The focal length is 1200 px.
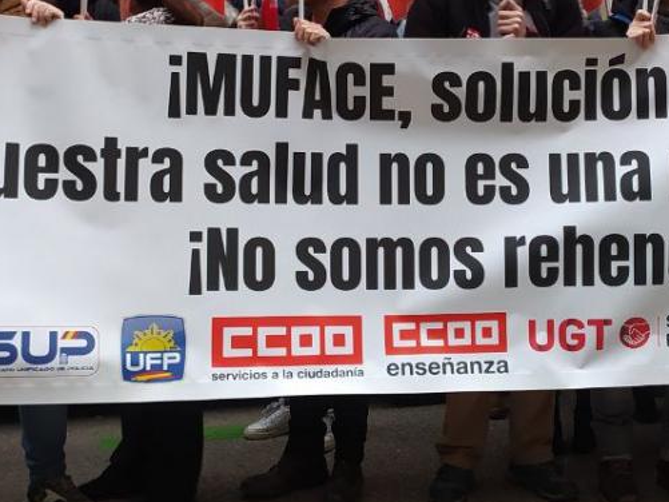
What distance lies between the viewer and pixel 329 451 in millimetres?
5111

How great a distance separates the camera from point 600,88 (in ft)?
13.1

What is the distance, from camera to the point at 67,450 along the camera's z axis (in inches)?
212

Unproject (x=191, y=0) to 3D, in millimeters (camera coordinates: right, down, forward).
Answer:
(-530, -935, 4497)

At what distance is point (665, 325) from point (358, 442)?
1181mm

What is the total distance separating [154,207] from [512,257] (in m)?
1.17

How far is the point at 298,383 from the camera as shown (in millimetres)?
3877

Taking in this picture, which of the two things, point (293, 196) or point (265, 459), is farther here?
point (265, 459)

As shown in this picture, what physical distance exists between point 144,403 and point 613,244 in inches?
65.3

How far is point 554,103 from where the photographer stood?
158 inches

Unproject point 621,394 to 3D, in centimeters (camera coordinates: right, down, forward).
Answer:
(102, 51, 425)

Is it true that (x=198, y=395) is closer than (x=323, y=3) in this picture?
Yes

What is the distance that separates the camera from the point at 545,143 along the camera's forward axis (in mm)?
3996

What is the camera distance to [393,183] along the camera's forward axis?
3.96m

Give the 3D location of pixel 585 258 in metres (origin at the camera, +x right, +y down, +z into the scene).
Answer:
(0.84, 0.02, 3.96)

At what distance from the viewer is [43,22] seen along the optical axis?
3.76m

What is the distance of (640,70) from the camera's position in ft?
13.0

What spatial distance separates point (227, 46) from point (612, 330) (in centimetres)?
157

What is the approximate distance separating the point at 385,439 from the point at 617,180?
1.82 metres

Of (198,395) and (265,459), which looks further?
(265,459)

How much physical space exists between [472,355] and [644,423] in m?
1.98
